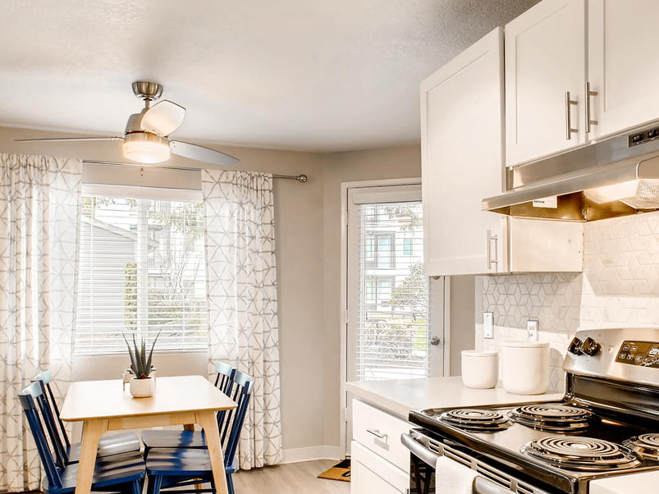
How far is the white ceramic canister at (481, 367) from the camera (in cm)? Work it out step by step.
Opposite edges: (479, 350), (479, 389)
True span ≈ 15.0 cm
Span in pixels = 389 - 350 = 39 px
Focal length ≈ 620 px
Distance from the camera = focal length × true span / span in pixels = 620 × 15.0 / 39 = 238.5 cm
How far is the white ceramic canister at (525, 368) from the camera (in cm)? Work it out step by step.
Opposite edges: (525, 342), (524, 394)
True span ≈ 18.8 cm
Span in pixels = √((525 - 524)² + (394 - 342)²) = 52 px
Distance from the camera = focal length × true span / span in pixels = 620 × 18.8 / 52 = 224.2 cm
